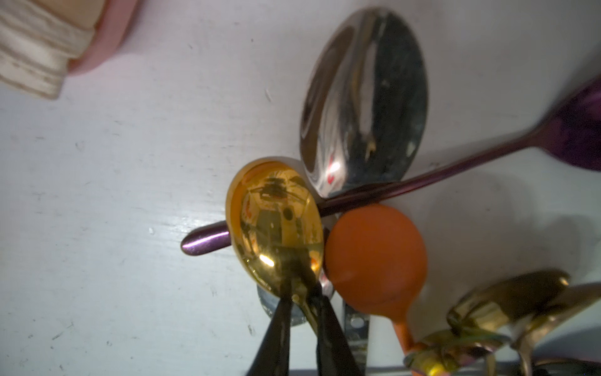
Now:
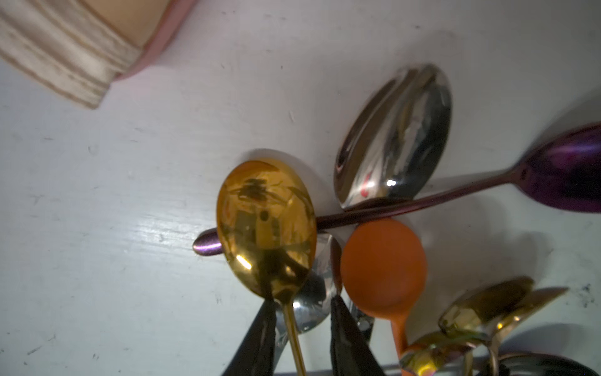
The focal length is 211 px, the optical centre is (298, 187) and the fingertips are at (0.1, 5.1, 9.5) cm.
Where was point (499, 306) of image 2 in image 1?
[527, 304]
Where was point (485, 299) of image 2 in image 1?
[511, 295]
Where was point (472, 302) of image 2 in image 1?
[493, 297]
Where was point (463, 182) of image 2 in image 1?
[469, 152]
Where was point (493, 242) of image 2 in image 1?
[519, 228]
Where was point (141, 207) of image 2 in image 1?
[130, 201]
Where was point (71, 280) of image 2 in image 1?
[79, 272]
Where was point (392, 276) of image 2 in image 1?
[385, 269]
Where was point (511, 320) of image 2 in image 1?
[544, 321]
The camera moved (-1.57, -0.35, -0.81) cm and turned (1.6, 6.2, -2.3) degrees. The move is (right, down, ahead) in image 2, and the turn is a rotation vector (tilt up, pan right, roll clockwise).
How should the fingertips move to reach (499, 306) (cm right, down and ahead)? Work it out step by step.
In image 1: (527, 304)
Lens distortion: small
With the camera's turn undone = (527, 304) rotated by (-1.6, -6.2, 2.3) degrees = (481, 308)
Shift in x = 481 - 499 = -18 px
Pixels from centre = 481 - 298 = 183 px
Depth = (focal length * move right - pixels from centre * move ahead) / shift = (211 * (-1.57) - 183 * (-0.81)) / (-18) = (-331.27 - (-148.23)) / (-18) = -183.04 / (-18) = 10.2 cm
Right of the camera: about 9.7 cm
Down from the camera: about 5.4 cm
Offset = (right, down, depth) - fingertips = (9.7, 5.4, 10.2) - (0.1, 5.1, 9.5) = (9.6, 0.3, 0.7) cm
Between the fingers? no
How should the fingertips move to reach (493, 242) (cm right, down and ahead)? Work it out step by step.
In image 1: (519, 228)
Lens distortion: small
With the camera's turn undone = (519, 228) rotated by (-1.6, -6.2, 2.3) degrees = (475, 237)
Shift in x = 475 - 493 = -18 px
Pixels from centre = 475 - 298 = 177 px
Depth = (focal length * move right - pixels from centre * move ahead) / shift = (211 * (-1.57) - 177 * (-0.81)) / (-18) = (-331.27 - (-143.37)) / (-18) = -187.9 / (-18) = 10.4 cm
Right of the camera = (x - centre x) * depth / focal length = (493 - 298) * 10.4 / 211 = 9.6 cm
Down from the camera = (y - centre y) * depth / focal length = (242 - 187) * 10.4 / 211 = 2.7 cm
Offset = (right, down, depth) - fingertips = (9.6, 2.7, 10.4) - (0.1, 5.1, 9.5) = (9.5, -2.4, 0.9) cm
Between the fingers? no
